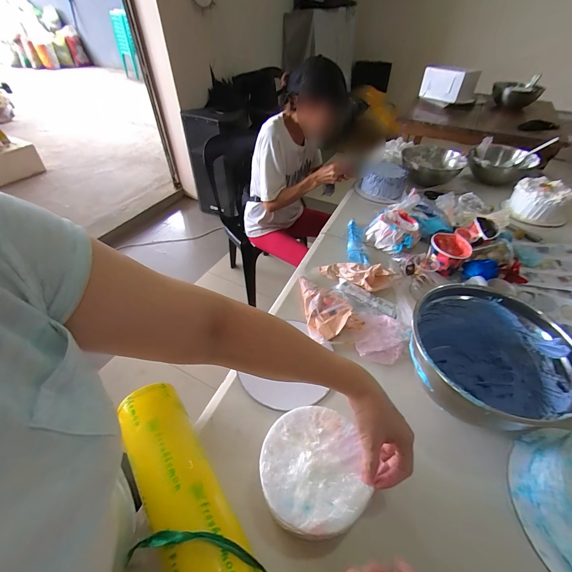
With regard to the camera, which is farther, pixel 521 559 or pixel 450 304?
pixel 450 304

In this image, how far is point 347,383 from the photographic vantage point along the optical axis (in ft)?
1.218

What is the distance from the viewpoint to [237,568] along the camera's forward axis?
322 mm

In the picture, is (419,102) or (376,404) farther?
(419,102)

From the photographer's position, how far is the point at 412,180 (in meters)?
1.103

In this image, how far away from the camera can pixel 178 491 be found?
14.47 inches

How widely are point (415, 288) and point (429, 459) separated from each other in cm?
36.6

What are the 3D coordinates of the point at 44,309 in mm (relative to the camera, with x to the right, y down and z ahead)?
(-159, 15, 196)

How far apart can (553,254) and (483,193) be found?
15.35 inches

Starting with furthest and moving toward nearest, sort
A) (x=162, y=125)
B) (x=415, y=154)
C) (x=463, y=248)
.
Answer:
(x=162, y=125), (x=415, y=154), (x=463, y=248)

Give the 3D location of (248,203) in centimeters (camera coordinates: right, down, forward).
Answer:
(-16.6, -36.6, 129.8)

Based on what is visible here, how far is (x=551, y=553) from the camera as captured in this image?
390 millimetres

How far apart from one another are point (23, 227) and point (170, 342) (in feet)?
0.526

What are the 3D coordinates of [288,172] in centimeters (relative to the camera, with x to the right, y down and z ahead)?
(0.9, -44.2, 113.7)

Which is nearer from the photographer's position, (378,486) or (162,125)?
(378,486)

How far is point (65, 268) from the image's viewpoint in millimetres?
205

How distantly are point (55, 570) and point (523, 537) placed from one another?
536 mm

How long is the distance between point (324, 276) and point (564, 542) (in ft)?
1.893

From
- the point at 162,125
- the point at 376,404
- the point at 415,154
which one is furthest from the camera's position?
the point at 162,125

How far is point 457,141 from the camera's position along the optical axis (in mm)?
1334

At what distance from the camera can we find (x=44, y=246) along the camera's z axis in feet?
0.639

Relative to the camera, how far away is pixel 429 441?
19.59 inches

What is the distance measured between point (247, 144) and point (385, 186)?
0.760m
